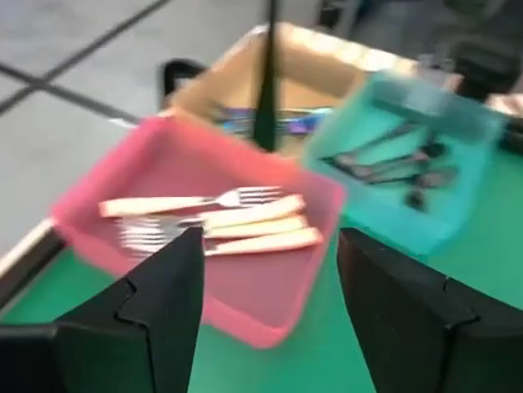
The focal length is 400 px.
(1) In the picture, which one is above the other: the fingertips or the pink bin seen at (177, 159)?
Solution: In the picture, the pink bin seen at (177, 159) is above the fingertips.
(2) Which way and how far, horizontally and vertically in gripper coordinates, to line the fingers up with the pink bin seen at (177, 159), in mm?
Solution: To line the gripper up with the pink bin seen at (177, 159) in its own frame, it should move 88 millimetres to the left and 104 millimetres down.
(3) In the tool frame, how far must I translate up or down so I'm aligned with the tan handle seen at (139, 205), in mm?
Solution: The gripper's vertical error to the tan handle seen at (139, 205), expressed in its own frame, is 133 millimetres down.
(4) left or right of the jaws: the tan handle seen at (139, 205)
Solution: For the tan handle seen at (139, 205), it's left.
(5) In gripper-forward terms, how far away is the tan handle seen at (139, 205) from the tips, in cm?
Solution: 32.4 centimetres ahead.
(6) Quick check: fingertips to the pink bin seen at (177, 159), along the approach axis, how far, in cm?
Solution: 40.6 centimetres ahead.
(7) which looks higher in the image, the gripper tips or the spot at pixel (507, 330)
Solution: The gripper tips are higher in the image.
